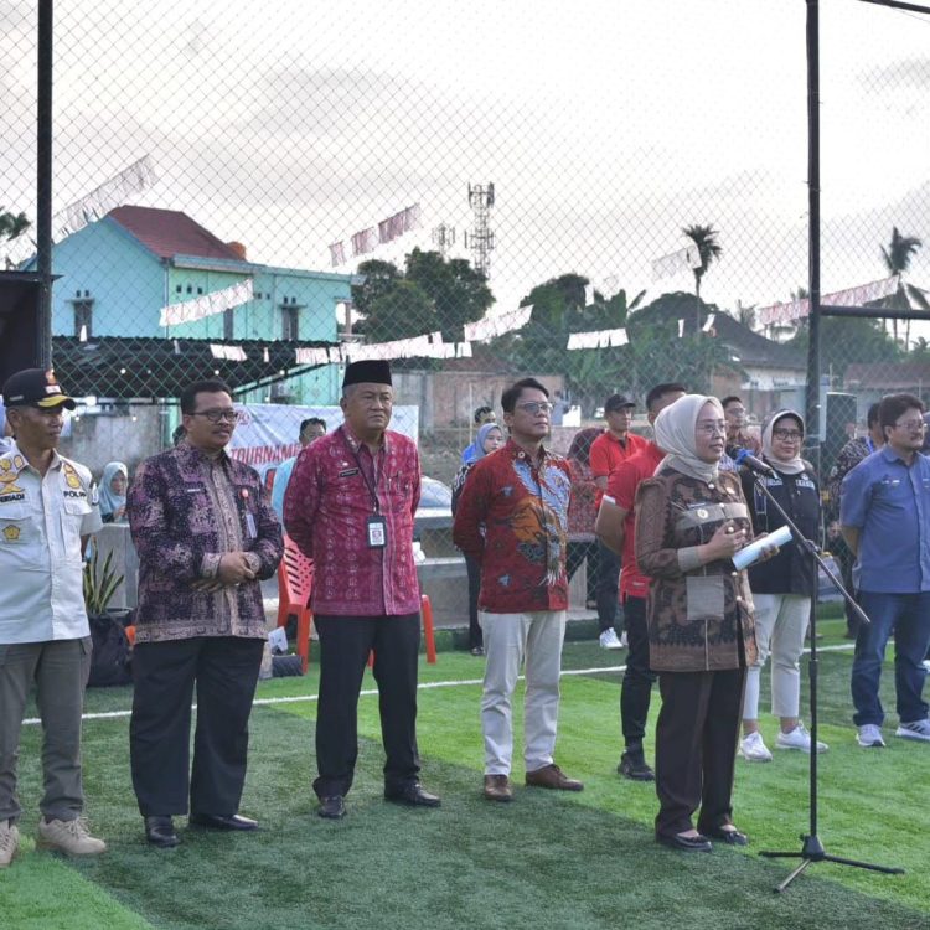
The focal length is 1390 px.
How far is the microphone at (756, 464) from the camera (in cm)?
528.9
